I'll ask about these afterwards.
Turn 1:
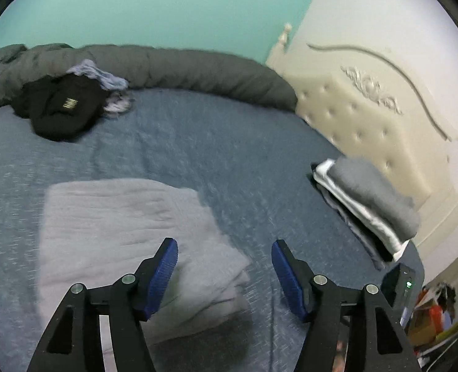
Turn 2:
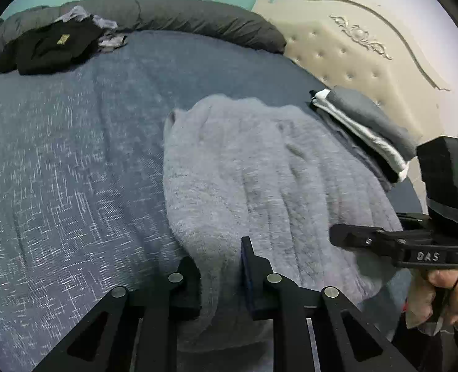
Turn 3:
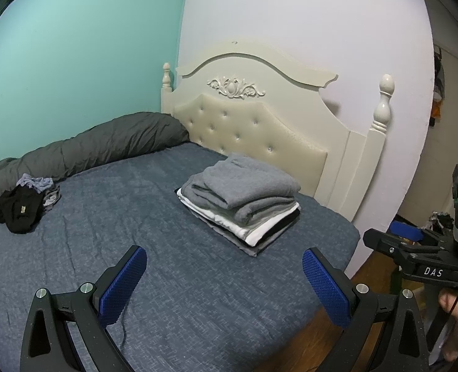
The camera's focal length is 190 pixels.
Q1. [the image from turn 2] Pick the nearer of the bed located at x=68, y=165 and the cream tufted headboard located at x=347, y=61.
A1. The bed

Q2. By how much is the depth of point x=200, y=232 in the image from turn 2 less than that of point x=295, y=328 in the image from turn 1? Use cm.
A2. 12.9 cm

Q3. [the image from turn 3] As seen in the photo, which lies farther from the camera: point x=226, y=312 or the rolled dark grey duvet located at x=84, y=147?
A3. The rolled dark grey duvet located at x=84, y=147

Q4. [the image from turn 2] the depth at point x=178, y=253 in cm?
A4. 15.2 cm

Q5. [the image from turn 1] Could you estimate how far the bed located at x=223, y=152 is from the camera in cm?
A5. 49.8 cm

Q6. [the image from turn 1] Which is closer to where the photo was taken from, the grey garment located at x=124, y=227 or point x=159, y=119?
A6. The grey garment located at x=124, y=227

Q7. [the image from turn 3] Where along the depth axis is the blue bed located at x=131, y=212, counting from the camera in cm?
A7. 63.1 cm

